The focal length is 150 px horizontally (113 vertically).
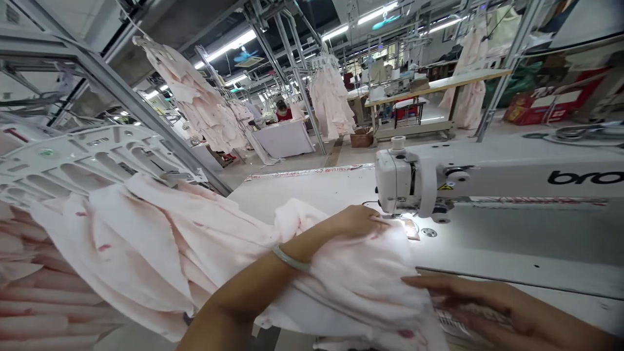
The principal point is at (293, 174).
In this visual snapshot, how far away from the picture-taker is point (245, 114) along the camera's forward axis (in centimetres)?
262.7

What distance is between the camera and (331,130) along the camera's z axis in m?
2.223

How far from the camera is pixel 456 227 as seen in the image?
29.1 cm

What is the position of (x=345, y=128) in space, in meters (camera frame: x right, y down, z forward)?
(0.786, -0.922, 2.287)

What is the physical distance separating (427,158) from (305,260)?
0.253 m

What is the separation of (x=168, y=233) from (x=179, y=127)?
17.090 ft

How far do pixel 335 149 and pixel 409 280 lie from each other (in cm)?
259.2

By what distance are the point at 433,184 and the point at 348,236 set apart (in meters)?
0.221

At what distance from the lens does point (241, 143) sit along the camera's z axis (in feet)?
8.962

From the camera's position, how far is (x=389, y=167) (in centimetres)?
19.9

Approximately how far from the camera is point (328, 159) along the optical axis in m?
2.360

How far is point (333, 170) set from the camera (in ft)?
2.006

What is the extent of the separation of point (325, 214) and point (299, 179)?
0.853 feet

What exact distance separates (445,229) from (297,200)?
0.319 m

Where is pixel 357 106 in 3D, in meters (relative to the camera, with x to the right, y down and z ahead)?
(1.301, -1.824, 3.092)

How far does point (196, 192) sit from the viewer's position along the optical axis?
299 mm

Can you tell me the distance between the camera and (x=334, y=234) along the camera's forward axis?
0.833 ft

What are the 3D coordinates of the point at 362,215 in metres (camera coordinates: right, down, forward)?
(0.127, 0.099, 0.278)
